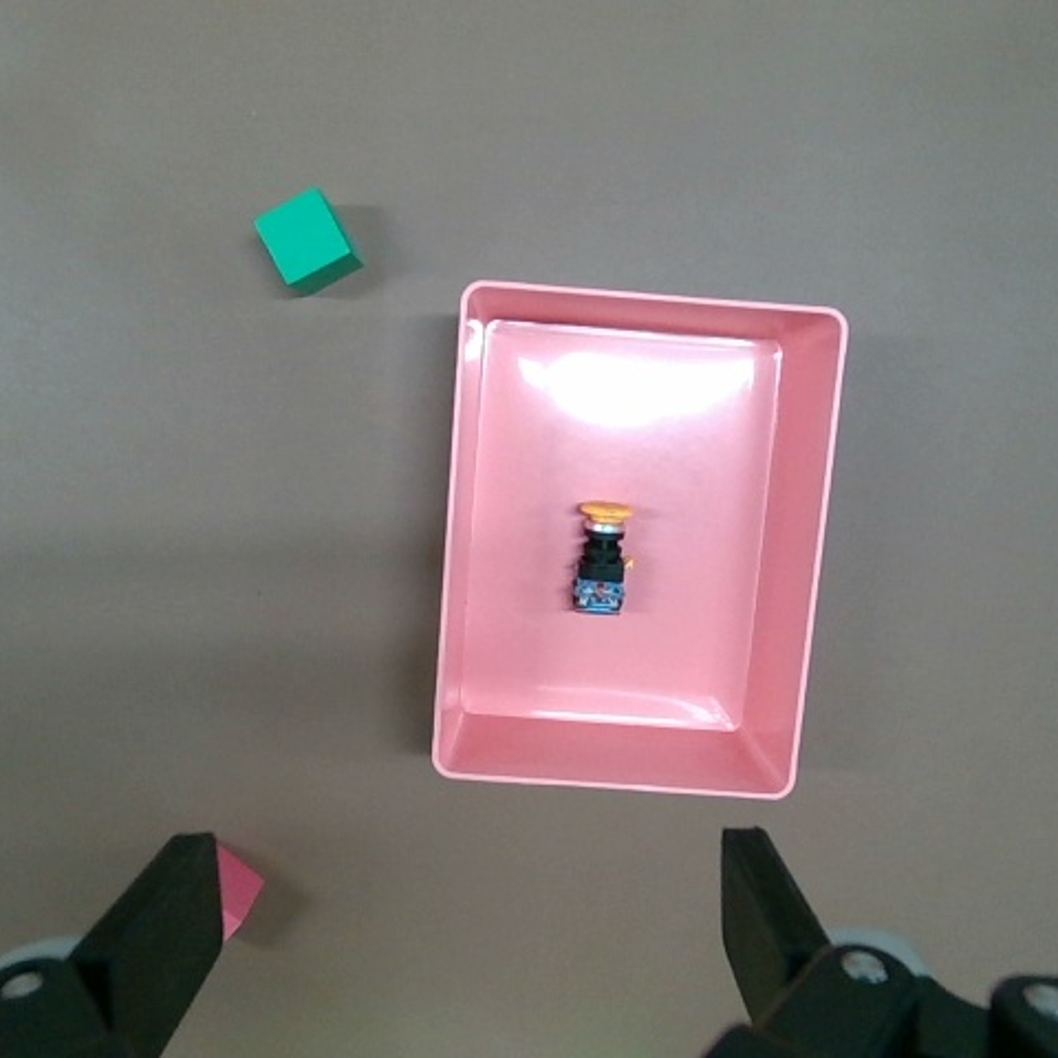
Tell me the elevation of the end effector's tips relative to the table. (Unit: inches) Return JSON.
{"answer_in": 19.1}
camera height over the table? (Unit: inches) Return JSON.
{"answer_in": 25.2}
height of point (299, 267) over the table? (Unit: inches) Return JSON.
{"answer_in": 1.8}
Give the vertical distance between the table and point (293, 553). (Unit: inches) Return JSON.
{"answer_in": 0.0}
